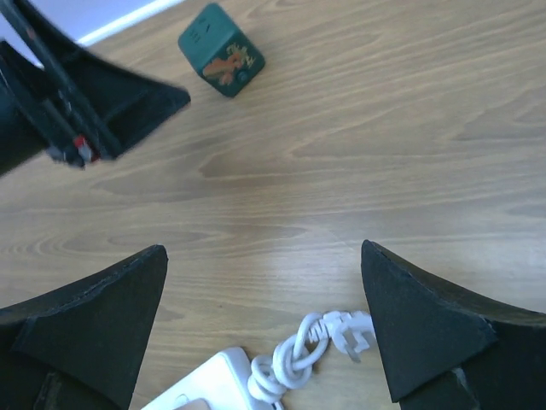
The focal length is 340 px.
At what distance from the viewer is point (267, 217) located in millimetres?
311

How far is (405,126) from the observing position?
266mm

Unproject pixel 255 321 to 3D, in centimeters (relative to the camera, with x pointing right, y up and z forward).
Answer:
(-1.7, -10.0, 29.6)

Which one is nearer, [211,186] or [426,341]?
[426,341]

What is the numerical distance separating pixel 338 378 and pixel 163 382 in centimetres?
18.1

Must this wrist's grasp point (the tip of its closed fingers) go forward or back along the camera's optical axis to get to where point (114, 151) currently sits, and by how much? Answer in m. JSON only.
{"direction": "forward", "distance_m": 0.063}

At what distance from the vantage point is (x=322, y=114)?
30.4 centimetres

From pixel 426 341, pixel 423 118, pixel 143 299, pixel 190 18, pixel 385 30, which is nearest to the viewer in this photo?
pixel 426 341

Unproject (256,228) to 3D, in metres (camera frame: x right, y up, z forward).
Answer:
(-0.017, -0.019, 0.314)

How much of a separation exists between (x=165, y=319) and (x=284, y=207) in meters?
0.172

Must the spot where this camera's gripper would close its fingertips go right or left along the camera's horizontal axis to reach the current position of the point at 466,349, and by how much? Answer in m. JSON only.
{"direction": "right", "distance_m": 0.044}

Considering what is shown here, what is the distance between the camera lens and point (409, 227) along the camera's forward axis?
0.824 ft

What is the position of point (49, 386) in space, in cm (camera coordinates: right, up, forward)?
(-5.0, -4.0, 7.4)

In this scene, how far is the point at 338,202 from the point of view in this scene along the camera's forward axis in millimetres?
281

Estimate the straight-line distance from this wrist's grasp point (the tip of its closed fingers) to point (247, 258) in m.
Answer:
0.167

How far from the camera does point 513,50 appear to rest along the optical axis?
0.240 m

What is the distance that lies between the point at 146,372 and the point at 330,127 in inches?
11.98

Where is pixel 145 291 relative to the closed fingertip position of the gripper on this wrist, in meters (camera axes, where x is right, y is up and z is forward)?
(-0.043, -0.012, -0.024)

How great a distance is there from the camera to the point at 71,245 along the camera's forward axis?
444mm

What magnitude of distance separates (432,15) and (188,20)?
11.36 inches

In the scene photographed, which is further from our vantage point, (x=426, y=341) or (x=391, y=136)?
(x=391, y=136)

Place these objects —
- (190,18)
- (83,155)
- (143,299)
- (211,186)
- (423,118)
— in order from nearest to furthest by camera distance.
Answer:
(143,299) < (83,155) < (423,118) < (211,186) < (190,18)

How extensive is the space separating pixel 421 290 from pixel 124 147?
7.73 inches

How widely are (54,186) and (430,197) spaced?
1.645 ft

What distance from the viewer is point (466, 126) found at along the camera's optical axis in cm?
24.5

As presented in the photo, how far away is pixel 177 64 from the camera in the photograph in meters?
0.411

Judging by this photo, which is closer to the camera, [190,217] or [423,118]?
[423,118]
